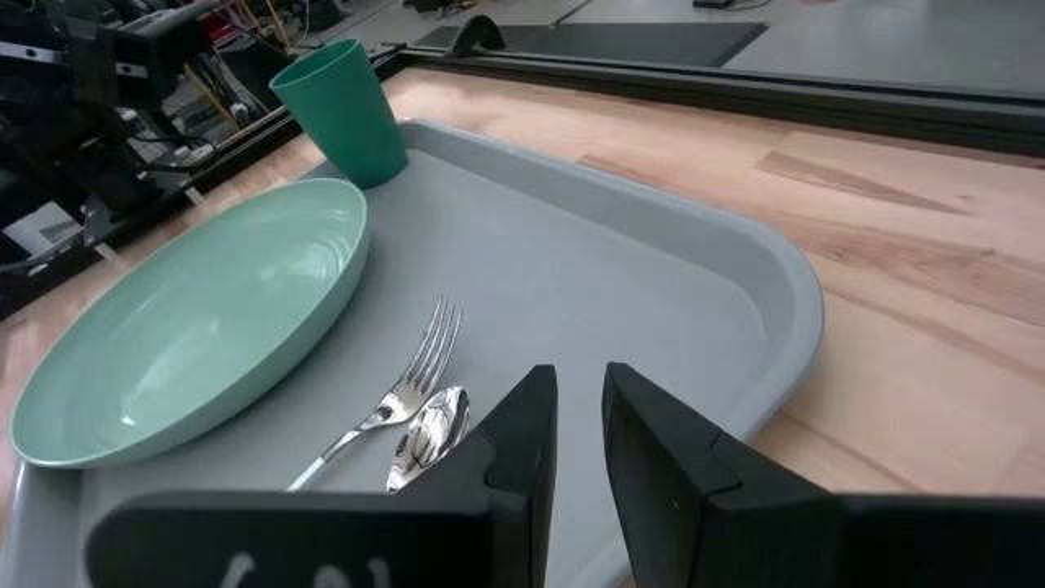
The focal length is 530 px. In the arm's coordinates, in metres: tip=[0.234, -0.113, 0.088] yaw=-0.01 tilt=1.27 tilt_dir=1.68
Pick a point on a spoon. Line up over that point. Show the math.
Spoon: pixel (436, 430)
Where the gripper would land: (676, 585)
Error right in the image ~ -0.088 m
Error up in the image ~ 0.072 m
Image right, in the arm's axes = (cos(yaw), sin(yaw)) = (cos(-0.01), sin(-0.01)) = (1.000, -0.010)
Image up, in the arm's axes = (-sin(yaw), cos(yaw)) = (0.010, 1.000)
Move = error right * image right + error up * image up = -0.088 * (1.000, -0.010) + 0.072 * (0.010, 1.000) = (-0.087, 0.073) m
Target = tip + move = (0.234, -0.113) + (-0.087, 0.073) = (0.147, -0.040) m
Length of the move = sqrt((-0.087)**2 + 0.073**2) = 0.114 m
Already lined up (within 0.02 m)? 0.114 >= 0.02, so no
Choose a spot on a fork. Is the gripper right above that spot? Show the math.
Fork: pixel (404, 399)
Where the gripper would land: (676, 585)
Error right in the image ~ -0.112 m
Error up in the image ~ 0.101 m
Image right, in the arm's axes = (cos(yaw), sin(yaw)) = (cos(-0.01), sin(-0.01)) = (1.000, -0.010)
Image up, in the arm's axes = (-sin(yaw), cos(yaw)) = (0.010, 1.000)
Move = error right * image right + error up * image up = -0.112 * (1.000, -0.010) + 0.101 * (0.010, 1.000) = (-0.111, 0.102) m
Target = tip + move = (0.234, -0.113) + (-0.111, 0.102) = (0.123, -0.011) m
Length of the move = sqrt((-0.111)**2 + 0.102**2) = 0.151 m
Lined up (within 0.02 m)? 0.151 >= 0.02, so no
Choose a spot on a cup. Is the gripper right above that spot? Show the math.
Cup: pixel (329, 87)
Where the gripper would land: (676, 585)
Error right in the image ~ -0.163 m
Error up in the image ~ 0.328 m
Image right, in the arm's axes = (cos(yaw), sin(yaw)) = (cos(-0.01), sin(-0.01)) = (1.000, -0.010)
Image up, in the arm's axes = (-sin(yaw), cos(yaw)) = (0.010, 1.000)
Move = error right * image right + error up * image up = -0.163 * (1.000, -0.010) + 0.328 * (0.010, 1.000) = (-0.160, 0.330) m
Target = tip + move = (0.234, -0.113) + (-0.160, 0.330) = (0.074, 0.217) m
Length of the move = sqrt((-0.160)**2 + 0.330**2) = 0.367 m
Lined up (within 0.02 m)? 0.367 >= 0.02, so no
